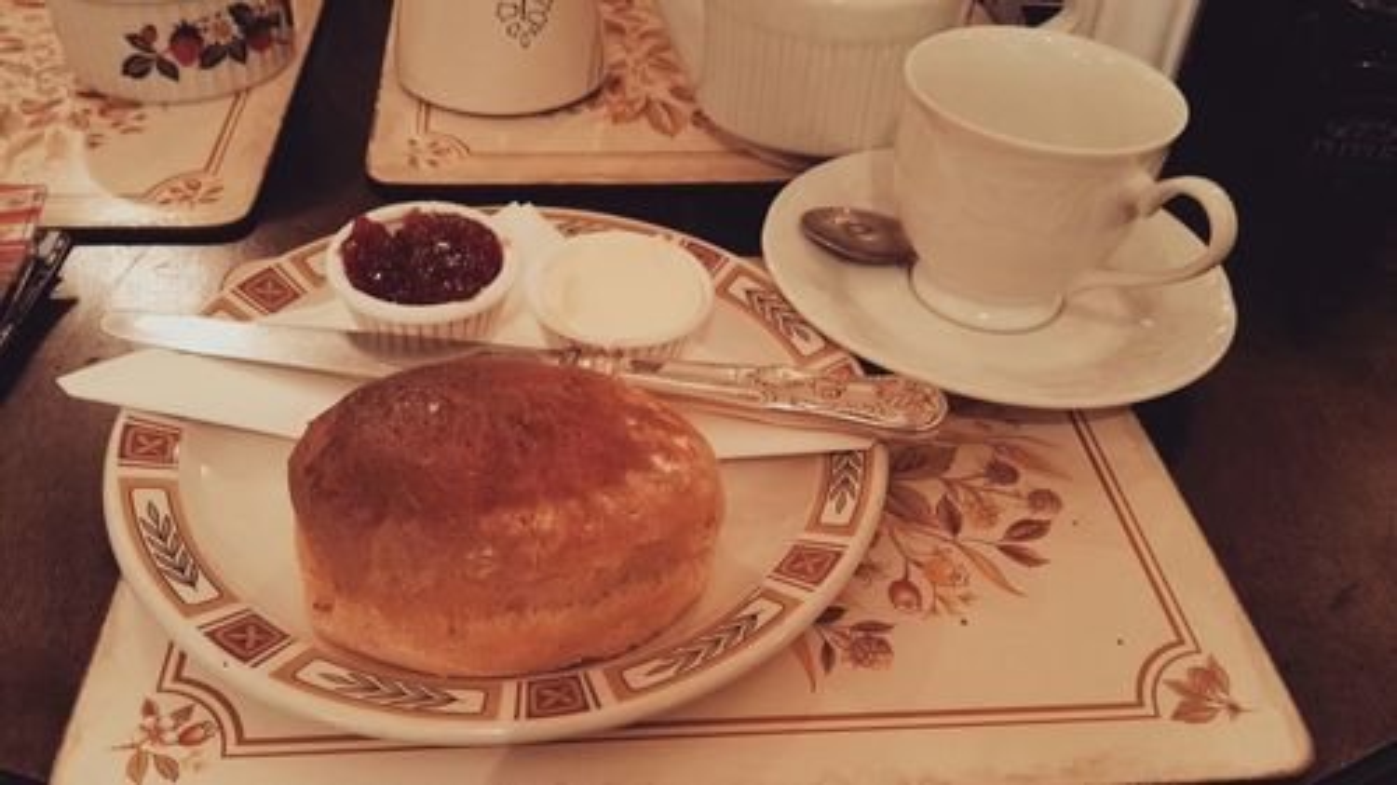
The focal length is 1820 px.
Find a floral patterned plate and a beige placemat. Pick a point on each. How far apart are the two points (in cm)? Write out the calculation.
Floral patterned plate: at (255, 602), depth ~ 42.6 cm
Beige placemat: at (903, 660), depth ~ 43.3 cm
Gap across the image ~ 15.3 cm
Depth gap = 43.3 - 42.6 = 0.7 cm
Straight-line distance = sqrt(gap across the image**2 + depth gap**2) = sqrt(15.3**2 + 0.7**2) = 15.3 cm
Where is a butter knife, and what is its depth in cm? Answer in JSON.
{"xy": [663, 378], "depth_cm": 47.7}
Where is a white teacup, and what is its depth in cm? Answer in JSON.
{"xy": [1035, 171], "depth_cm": 47.4}
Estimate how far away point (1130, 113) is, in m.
0.511
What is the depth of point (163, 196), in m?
0.560
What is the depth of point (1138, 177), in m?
0.480
